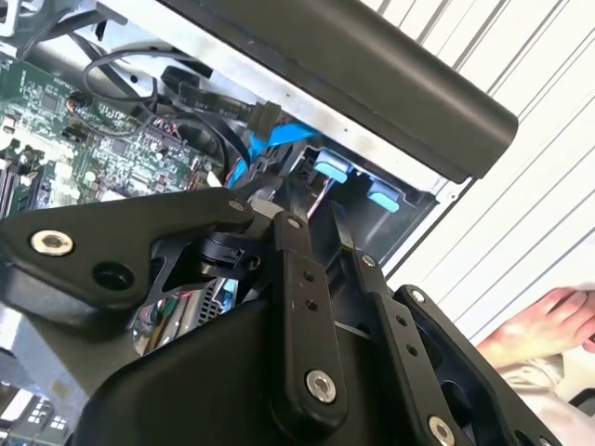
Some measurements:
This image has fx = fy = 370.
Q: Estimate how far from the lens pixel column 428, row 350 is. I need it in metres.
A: 0.108 metres
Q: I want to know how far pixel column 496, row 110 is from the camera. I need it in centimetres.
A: 16.0 centimetres
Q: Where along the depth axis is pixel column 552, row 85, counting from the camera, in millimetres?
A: 301 millimetres
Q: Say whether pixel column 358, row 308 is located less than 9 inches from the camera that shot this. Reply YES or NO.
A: YES
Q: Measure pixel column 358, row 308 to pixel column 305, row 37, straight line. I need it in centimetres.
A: 10.1 centimetres
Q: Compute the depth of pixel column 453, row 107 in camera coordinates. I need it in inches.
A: 6.1 inches
